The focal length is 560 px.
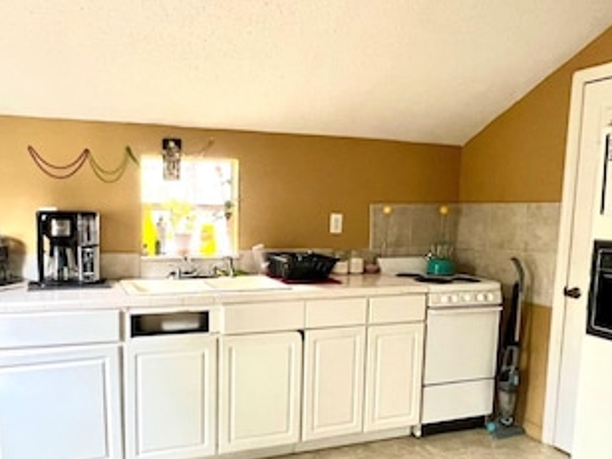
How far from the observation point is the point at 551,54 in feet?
10.3

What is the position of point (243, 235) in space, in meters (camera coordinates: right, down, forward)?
(-0.40, 0.05, 3.46)

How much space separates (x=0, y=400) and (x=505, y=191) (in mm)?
3072

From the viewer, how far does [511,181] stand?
359cm

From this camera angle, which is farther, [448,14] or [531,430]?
[531,430]

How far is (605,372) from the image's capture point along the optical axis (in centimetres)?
199

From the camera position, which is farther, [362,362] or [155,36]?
[362,362]

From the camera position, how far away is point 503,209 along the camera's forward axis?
3.63 meters

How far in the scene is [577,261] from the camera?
3.08 m

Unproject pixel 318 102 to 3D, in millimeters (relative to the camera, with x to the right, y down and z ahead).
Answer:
(64, -710, 3268)

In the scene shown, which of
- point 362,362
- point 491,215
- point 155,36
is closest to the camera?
point 155,36

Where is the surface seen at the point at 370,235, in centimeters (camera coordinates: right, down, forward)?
(43, 6, 381)

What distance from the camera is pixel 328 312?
9.81ft

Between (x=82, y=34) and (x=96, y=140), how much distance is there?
718 mm

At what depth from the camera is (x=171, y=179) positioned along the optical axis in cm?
327

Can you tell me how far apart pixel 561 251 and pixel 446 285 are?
646 millimetres

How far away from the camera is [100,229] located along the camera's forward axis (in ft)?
10.1

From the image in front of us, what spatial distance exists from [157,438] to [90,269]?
942 mm

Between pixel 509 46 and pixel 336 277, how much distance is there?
159 centimetres

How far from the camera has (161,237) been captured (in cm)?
327

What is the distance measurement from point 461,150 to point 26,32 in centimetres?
284

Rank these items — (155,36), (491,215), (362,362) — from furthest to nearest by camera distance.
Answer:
1. (491,215)
2. (362,362)
3. (155,36)

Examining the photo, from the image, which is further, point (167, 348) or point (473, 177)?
point (473, 177)
